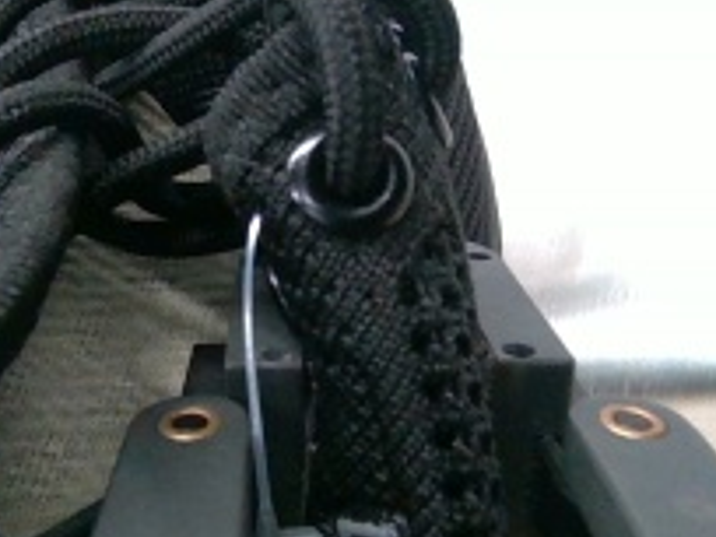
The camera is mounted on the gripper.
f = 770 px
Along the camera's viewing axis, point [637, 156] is 492 millimetres out.
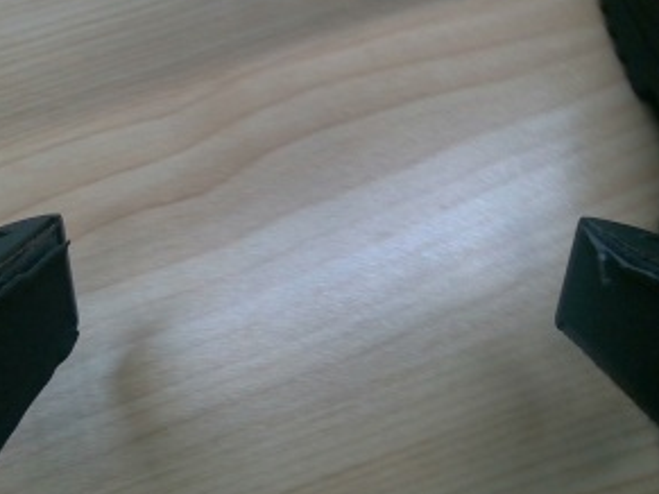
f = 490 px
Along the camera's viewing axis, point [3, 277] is 68 millimetres out.
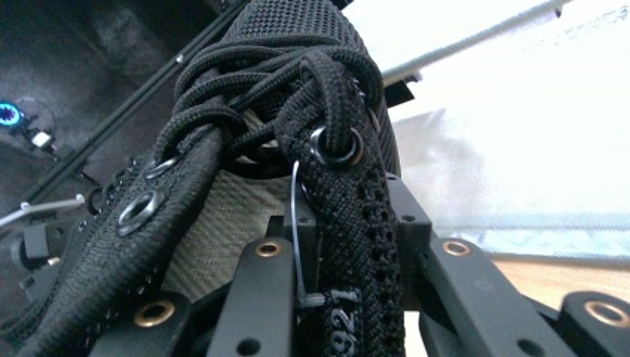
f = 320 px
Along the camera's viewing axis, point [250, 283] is 63 millimetres out.
